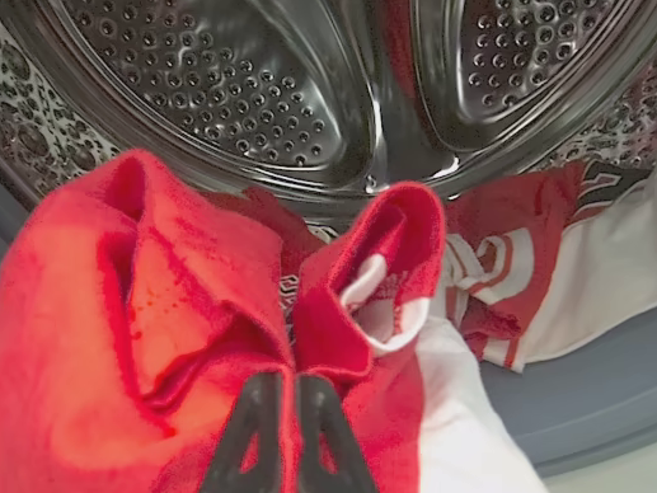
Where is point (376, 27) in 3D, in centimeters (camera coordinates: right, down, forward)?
(3.4, -15.3, 46.7)

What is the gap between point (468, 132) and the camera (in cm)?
51.5

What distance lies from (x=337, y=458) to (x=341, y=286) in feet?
0.129

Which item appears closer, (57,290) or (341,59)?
(57,290)

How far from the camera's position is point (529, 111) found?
0.500 metres

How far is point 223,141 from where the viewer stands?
1.734 ft

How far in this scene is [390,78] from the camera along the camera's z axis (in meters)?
0.492

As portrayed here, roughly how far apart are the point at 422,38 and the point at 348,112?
77mm

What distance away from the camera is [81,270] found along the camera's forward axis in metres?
0.104

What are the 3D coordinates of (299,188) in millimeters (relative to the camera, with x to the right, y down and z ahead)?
(-25, -47, 547)

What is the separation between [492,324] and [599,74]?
0.992 ft

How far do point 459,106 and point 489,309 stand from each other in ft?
0.958

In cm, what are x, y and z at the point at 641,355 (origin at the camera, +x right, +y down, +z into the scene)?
(10.2, 3.6, 20.4)

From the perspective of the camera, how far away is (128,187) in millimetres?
121

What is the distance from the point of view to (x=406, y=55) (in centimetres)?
48.0

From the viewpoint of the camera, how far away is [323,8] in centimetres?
46.1

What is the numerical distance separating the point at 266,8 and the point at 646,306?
0.349 m

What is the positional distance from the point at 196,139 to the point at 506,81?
0.247 m

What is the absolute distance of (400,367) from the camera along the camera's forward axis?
10.8 centimetres
